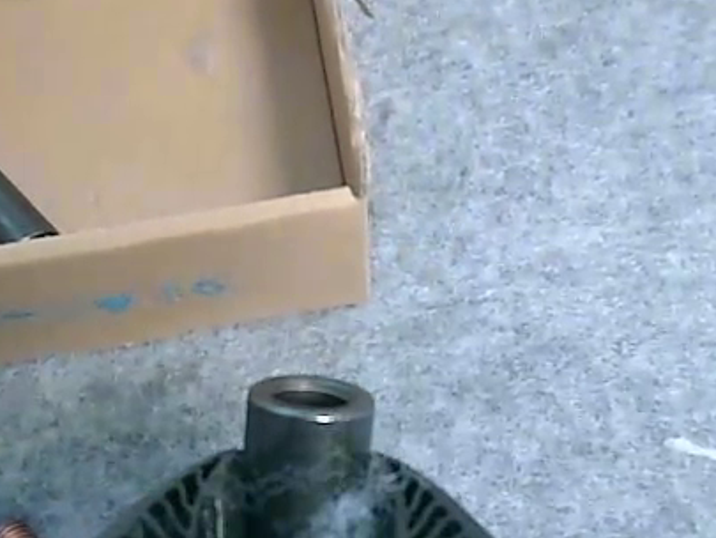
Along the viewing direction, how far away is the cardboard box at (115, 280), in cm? 17.8
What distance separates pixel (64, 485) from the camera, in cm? 19.6
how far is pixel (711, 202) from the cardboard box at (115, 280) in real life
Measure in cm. 15.7
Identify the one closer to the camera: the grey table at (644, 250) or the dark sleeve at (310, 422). dark sleeve
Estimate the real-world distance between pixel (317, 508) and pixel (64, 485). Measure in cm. 11.3
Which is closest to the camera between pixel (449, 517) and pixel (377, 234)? pixel (449, 517)
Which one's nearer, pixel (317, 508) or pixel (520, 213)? pixel (317, 508)
